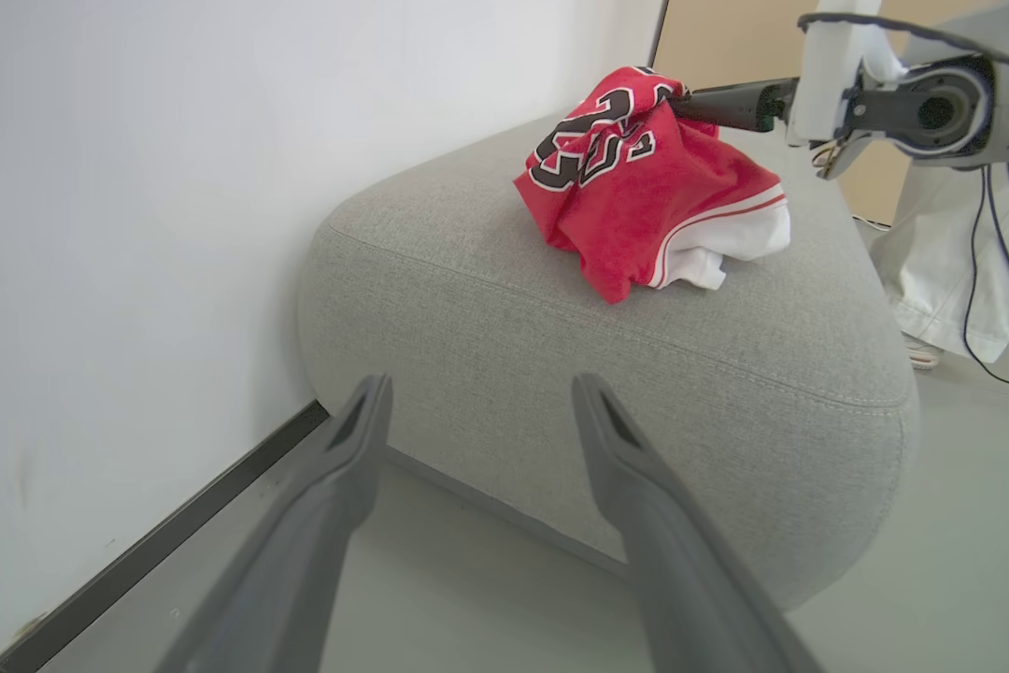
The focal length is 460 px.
The width across the clothing at (647,197) works out to 161 mm.
From the viewpoint of this photo, the clothing at (647,197) is 296 mm away.
